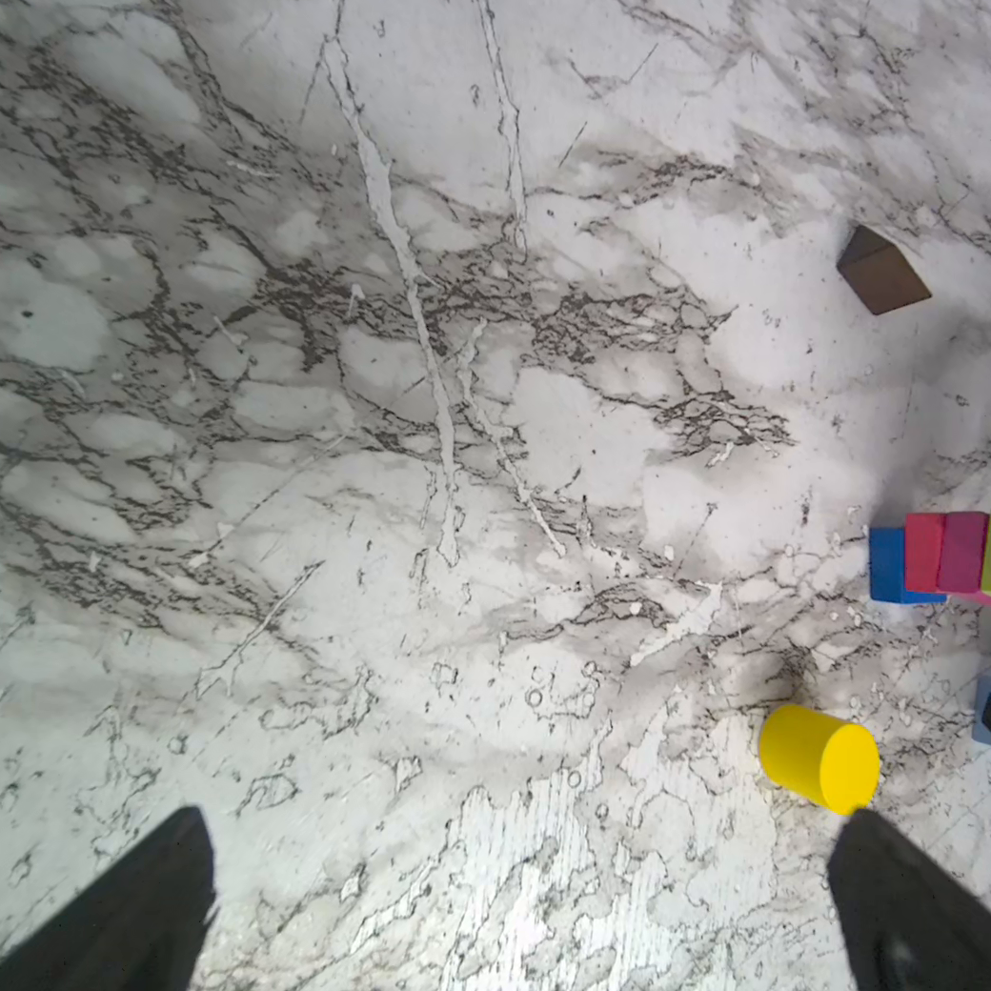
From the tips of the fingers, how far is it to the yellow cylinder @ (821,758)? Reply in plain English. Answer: That's about 0.173 m.
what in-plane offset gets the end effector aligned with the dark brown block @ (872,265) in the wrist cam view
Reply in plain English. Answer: Shift 0.151 m to the right and 0.043 m up.
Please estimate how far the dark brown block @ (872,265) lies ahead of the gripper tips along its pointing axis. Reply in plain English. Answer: That'd be 0.216 m.
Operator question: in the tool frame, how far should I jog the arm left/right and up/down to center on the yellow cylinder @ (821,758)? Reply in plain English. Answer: The alignment correction needed for the yellow cylinder @ (821,758) in the tool frame is 0.107 m to the right and 0.094 m down.
